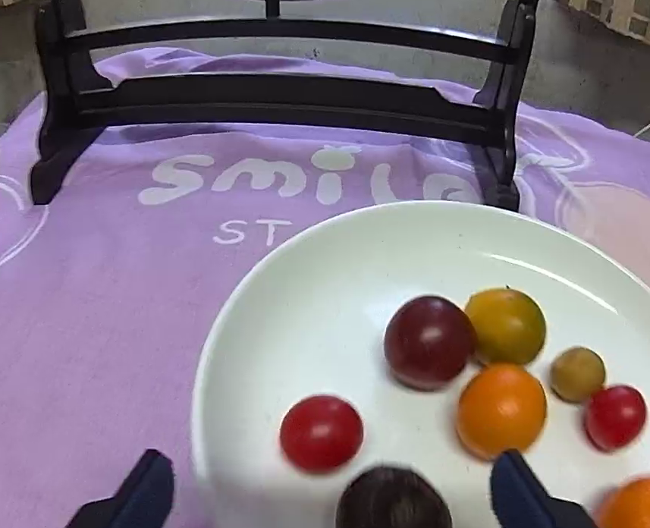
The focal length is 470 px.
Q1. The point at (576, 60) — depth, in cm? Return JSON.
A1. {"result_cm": 83.8}

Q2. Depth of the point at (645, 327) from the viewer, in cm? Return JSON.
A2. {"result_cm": 21.9}

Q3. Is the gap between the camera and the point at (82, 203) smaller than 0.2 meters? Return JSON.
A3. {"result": false}

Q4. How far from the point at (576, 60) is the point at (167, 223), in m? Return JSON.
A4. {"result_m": 0.947}

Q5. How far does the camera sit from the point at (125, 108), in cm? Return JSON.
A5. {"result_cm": 34.4}

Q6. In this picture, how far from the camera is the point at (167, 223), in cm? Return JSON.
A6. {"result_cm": 28.1}

